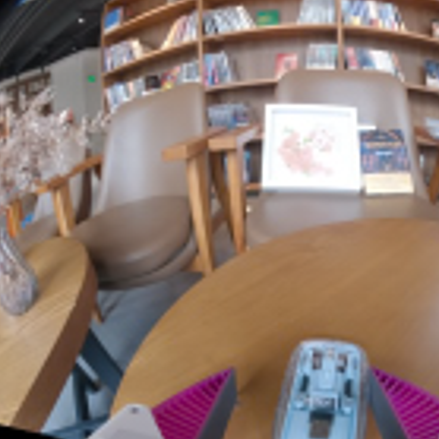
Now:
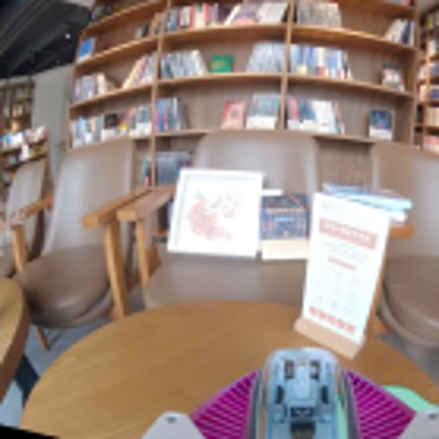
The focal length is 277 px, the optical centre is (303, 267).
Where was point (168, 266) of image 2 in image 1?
[264, 204]
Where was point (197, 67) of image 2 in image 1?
[243, 21]
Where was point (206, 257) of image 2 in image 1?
[305, 192]
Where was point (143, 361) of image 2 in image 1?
[320, 284]
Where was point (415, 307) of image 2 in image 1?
out of view
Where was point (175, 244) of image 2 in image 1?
[269, 180]
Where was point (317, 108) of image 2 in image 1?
[375, 58]
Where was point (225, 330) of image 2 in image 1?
[399, 244]
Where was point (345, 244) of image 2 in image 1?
out of view
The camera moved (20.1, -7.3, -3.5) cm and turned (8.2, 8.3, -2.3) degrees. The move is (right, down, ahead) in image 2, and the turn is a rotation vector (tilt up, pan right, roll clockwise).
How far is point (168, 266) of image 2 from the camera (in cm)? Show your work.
In image 1: (264, 204)
Lens distortion: too large to triangulate
Depth by eye ≈ 76.4 cm
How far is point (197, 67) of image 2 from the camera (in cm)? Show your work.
In image 1: (243, 21)
Lens distortion: too large to triangulate
Depth by eye ≈ 134.3 cm
